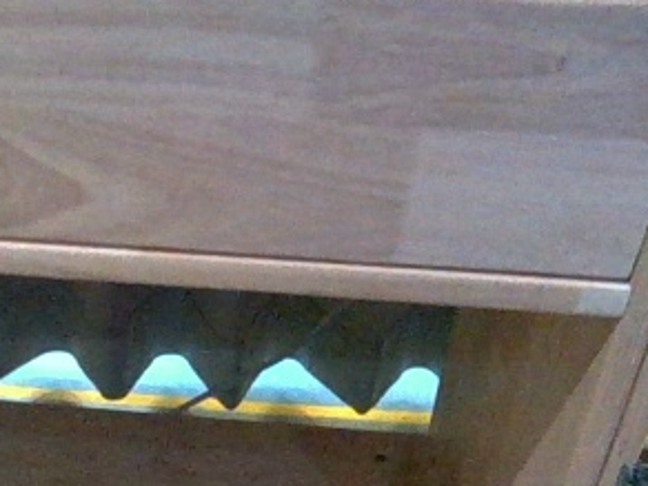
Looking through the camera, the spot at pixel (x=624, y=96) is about 40.6 cm away.
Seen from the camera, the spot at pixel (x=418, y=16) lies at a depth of 38.3 cm.
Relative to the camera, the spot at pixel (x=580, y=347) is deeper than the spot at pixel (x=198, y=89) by 10.6 cm.
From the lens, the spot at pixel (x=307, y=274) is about 44.6 cm away.
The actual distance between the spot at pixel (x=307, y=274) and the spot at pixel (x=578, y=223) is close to 12.8 cm.
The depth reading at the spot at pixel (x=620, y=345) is 47.0 cm.
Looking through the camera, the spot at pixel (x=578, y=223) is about 43.7 cm away.
